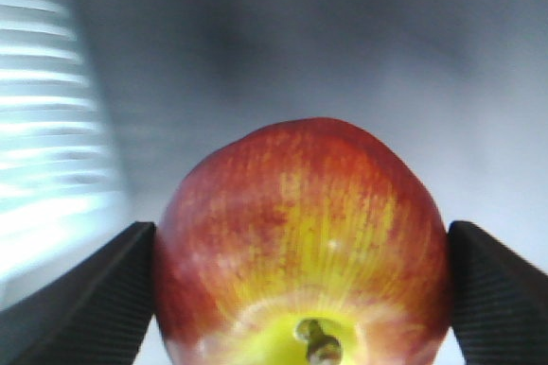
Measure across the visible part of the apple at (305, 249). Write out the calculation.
True size ≈ 6.9 cm
Edge pixels: (154, 249), (447, 249)
Size in the image = 447 − 154 = 293 px
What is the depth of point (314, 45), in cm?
21.4
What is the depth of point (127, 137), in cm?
23.6
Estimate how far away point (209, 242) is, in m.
0.098
